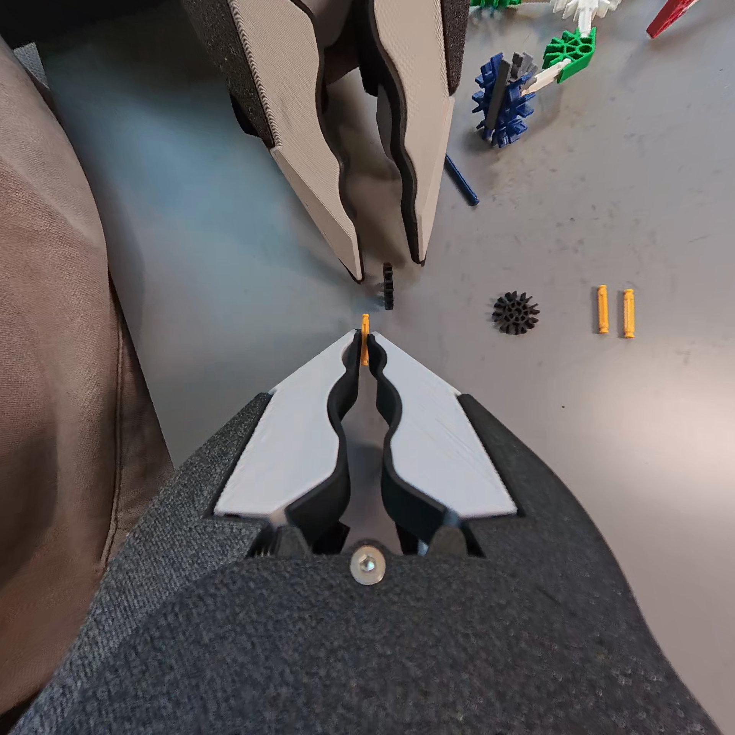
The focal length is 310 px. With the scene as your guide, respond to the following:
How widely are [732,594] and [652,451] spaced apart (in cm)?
6.9

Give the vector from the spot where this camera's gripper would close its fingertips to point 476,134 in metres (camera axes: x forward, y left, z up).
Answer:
(0.026, -0.063, 0.121)

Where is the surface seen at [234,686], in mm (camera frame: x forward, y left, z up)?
(40, 17, -41)

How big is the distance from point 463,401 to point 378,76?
0.432 ft

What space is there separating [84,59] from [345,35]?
0.181 m

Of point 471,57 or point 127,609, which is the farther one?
point 471,57

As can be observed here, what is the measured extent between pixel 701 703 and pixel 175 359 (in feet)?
0.957

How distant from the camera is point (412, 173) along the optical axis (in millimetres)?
131

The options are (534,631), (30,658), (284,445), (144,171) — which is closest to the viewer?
(534,631)

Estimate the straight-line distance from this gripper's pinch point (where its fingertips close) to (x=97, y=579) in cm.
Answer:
18.4

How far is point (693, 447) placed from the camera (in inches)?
5.94

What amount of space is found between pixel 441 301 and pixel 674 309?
0.398 feet

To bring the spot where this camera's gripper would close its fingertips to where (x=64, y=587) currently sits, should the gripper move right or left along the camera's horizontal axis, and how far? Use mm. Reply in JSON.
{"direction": "left", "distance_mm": 149}

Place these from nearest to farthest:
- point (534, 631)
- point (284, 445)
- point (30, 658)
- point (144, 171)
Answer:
point (534, 631), point (284, 445), point (30, 658), point (144, 171)

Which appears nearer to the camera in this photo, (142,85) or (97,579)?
(97,579)

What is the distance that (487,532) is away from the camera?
0.061m

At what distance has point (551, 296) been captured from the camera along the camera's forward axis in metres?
0.164

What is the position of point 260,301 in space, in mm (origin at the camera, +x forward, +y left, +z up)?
(168, 58, 36)

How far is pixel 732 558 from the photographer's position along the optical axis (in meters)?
0.143

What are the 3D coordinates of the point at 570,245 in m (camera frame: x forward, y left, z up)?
(0.168, -0.110, 0.066)

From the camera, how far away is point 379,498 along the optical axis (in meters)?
0.151

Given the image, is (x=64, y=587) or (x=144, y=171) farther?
(x=144, y=171)

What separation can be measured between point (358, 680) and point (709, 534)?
197 millimetres

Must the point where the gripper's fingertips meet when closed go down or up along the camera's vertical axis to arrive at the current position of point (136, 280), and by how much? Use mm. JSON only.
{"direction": "up", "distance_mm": 34}

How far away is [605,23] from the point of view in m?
0.187

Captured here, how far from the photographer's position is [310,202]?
131mm

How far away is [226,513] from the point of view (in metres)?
0.064
